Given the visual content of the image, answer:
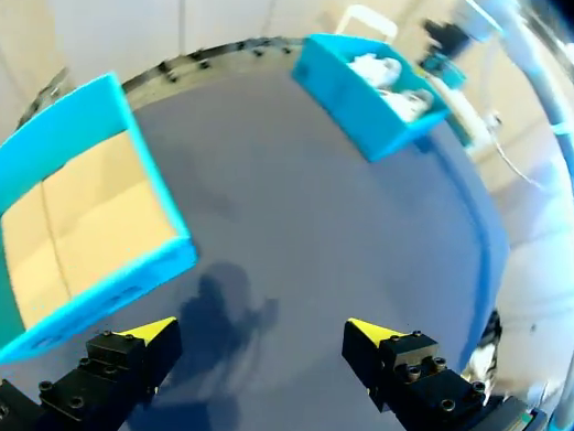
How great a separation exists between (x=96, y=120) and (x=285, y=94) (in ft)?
1.324

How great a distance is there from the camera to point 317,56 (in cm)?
43.1

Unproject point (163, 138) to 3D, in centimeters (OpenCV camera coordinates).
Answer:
(-21.8, -14.5, 36.3)

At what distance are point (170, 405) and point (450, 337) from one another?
62.5 centimetres

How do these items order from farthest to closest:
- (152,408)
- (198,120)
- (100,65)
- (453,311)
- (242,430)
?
(100,65)
(453,311)
(198,120)
(242,430)
(152,408)

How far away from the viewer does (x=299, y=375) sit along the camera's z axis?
30.2cm

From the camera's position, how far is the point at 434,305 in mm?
432

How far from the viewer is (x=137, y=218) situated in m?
0.300

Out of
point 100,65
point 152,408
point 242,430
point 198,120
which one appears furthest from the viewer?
point 100,65

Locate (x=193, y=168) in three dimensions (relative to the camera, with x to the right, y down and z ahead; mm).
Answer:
(-154, -82, 362)

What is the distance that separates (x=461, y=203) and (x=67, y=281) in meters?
0.989

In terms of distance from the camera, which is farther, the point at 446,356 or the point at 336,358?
the point at 446,356

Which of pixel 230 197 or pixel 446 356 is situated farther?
pixel 446 356

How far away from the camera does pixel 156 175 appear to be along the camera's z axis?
0.653 ft

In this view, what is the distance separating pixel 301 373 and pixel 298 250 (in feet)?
0.654

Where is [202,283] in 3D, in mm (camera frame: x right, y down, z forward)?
(-120, 97, 307)

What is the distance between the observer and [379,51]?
1.953ft

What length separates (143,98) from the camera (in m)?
1.234

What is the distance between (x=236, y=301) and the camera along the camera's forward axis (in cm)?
31.4

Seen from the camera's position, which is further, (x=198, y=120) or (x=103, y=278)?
(x=198, y=120)

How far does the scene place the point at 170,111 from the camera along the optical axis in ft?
1.271

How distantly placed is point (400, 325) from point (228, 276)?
34.5 centimetres

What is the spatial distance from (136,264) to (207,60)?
197.4 centimetres
